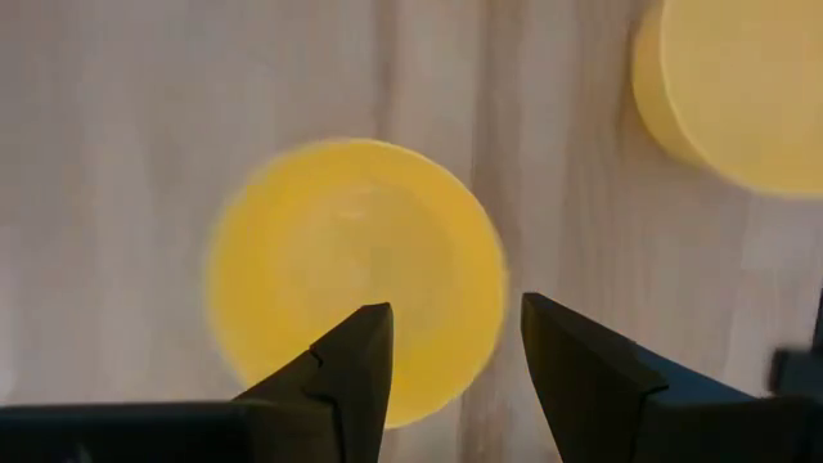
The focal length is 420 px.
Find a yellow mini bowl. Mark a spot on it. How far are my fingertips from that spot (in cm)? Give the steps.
Where the fingertips would meet: at (453, 309), depth ≈ 11.0 cm
Yellow mini bowl: at (354, 275), depth ≈ 20.4 cm
Ahead = object depth - fingertip depth = 20.4 - 11.0 = 9.4 cm
Right of the fingertips ≈ -4.0 cm
Down from the fingertips ≈ 0.0 cm
Straight-line distance = sqrt(ahead^2 + right^2 + down^2) = sqrt(9.4^2 + (-4.0)^2 + 0.0^2) = 10.2 cm
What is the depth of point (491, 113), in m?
0.199
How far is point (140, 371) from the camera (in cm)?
21.7
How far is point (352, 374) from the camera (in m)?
0.067
